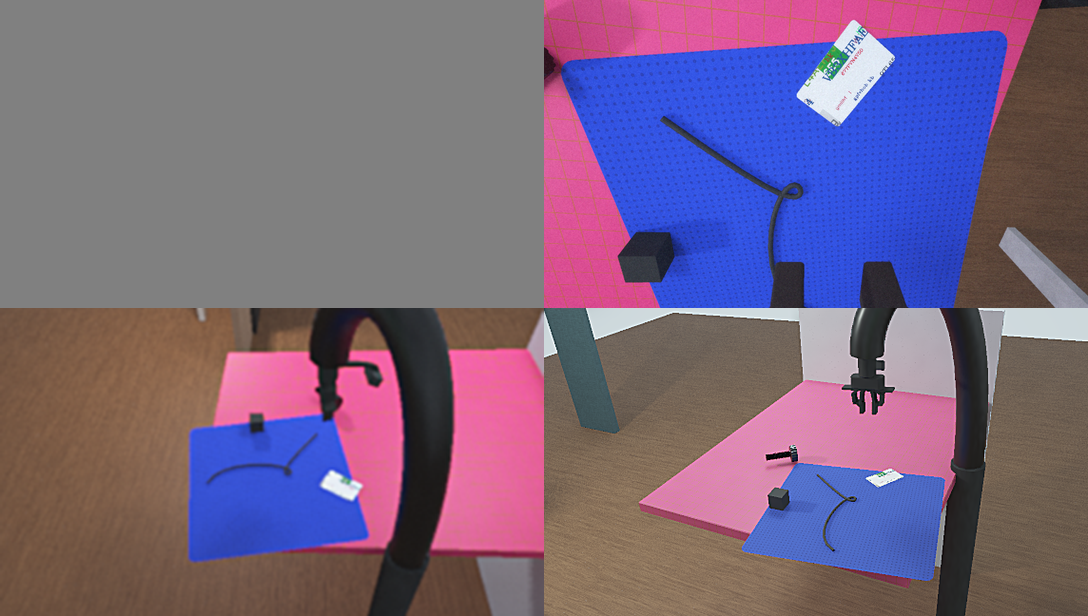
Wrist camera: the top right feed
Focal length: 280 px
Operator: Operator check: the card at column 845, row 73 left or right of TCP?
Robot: right
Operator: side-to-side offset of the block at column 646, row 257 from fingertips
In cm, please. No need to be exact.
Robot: 18 centimeters left
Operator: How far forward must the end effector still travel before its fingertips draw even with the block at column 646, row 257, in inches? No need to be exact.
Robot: 6 inches
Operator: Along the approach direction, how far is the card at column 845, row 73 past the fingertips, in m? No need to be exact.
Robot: 0.20 meters
